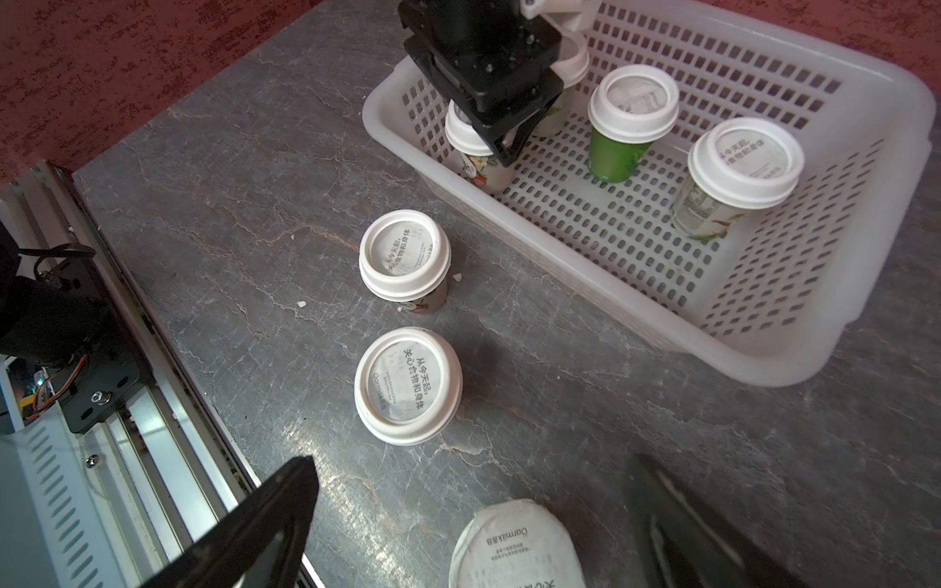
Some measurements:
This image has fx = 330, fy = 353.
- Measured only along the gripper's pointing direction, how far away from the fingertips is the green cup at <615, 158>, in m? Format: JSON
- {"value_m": 0.262}
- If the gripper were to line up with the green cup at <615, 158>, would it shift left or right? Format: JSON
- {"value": "right"}
